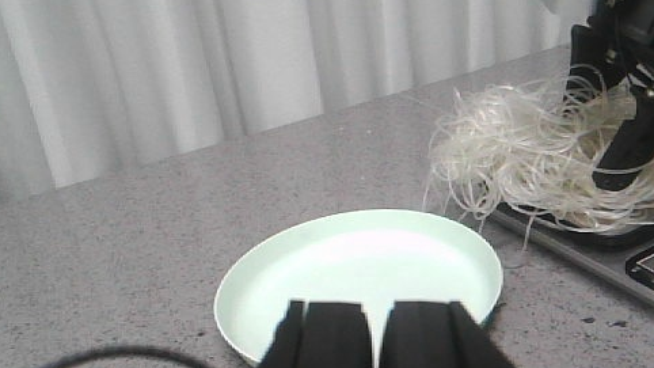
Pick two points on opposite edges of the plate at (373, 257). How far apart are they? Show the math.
True size ≈ 18.6 cm
Edges: (217, 289), (502, 283)
Apparent size = √((502 - 217)² + (289 - 283)²) = 285 px
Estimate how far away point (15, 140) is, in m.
0.700
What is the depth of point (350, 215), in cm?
51.2
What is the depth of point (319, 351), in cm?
9.8
